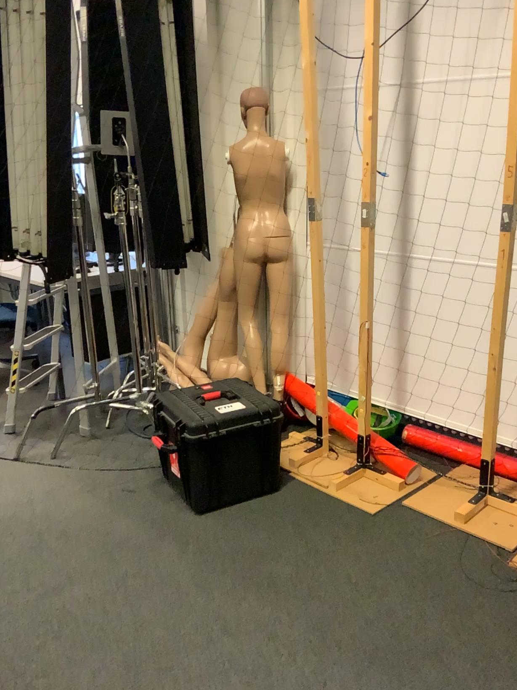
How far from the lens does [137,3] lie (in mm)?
3057

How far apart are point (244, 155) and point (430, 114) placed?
913mm

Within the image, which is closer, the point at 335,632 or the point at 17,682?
the point at 17,682

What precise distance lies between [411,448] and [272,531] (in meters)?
0.89

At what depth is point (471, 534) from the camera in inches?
103

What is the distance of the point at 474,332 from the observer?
3.00m

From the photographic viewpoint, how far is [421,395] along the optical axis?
129 inches

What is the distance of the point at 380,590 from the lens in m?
2.32

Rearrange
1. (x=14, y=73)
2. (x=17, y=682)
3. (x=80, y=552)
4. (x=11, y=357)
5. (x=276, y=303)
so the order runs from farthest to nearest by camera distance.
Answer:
1. (x=276, y=303)
2. (x=11, y=357)
3. (x=14, y=73)
4. (x=80, y=552)
5. (x=17, y=682)

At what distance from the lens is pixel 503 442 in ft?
9.85

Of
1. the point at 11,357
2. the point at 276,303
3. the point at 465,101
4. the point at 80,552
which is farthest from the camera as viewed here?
the point at 276,303

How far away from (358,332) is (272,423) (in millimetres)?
544

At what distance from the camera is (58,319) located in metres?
3.83

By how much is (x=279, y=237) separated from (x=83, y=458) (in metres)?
1.48

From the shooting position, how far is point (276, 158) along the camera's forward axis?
3.29 meters

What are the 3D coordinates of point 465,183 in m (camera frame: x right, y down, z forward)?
(0.89, -0.69, 2.87)

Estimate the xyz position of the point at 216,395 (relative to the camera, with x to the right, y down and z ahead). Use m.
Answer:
(-0.19, 0.22, 2.96)

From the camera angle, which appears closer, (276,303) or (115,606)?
(115,606)

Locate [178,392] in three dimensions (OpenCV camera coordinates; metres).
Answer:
(-0.37, 0.22, 3.10)

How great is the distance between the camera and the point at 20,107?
10.2ft

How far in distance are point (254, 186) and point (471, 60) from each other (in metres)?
1.15

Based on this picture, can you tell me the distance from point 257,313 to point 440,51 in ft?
4.95

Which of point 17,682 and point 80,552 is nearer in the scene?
point 17,682
